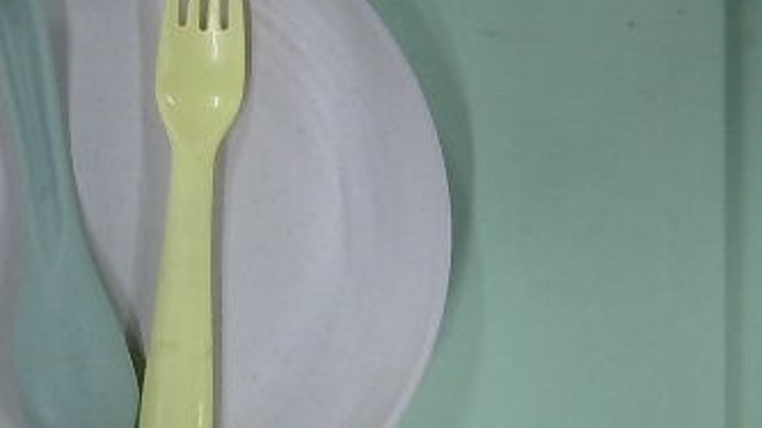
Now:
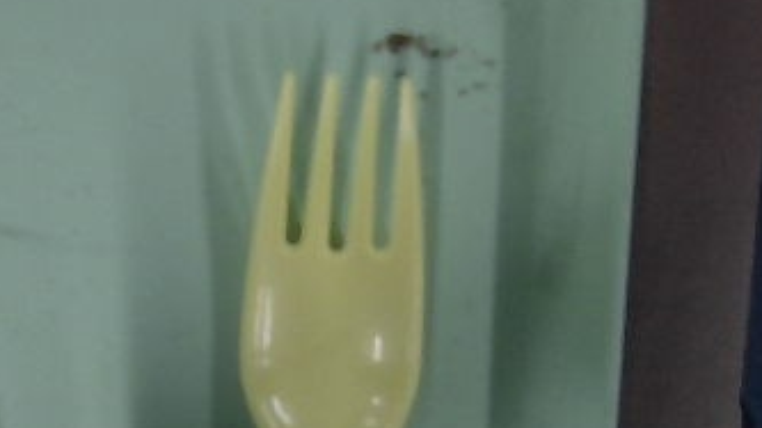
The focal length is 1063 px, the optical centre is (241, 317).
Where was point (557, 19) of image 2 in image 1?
out of view
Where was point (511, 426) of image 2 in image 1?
[737, 119]
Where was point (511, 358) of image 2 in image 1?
[735, 84]
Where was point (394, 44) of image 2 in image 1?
out of view
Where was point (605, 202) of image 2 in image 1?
out of view
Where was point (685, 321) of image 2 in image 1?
out of view
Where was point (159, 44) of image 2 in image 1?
out of view
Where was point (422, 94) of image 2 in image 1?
out of view
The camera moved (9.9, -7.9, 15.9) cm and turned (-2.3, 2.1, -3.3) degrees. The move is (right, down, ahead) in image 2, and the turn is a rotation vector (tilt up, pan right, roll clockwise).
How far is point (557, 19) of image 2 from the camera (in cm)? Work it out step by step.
Match in image 1: out of view, so can't triangulate
Depth by eye ≈ 14.7 cm
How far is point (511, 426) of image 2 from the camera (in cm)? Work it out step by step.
Match in image 1: (737, 119)
Lens distortion: small
Without the rotation = (737, 119) rotated by (2.3, -2.1, 3.3) degrees = (706, 106)
Parallax in y = 106 - 426 = -320 px
Pixels from centre = 106 - 317 = -211 px
Depth = (focal length * move down - pixels from centre * move ahead) / parallax = (1063 * (-7.9) - (-211) * 15.9) / (-320) = (-8397.7 - (-3354.9)) / (-320) = -5042.8 / (-320) = 15.8 cm
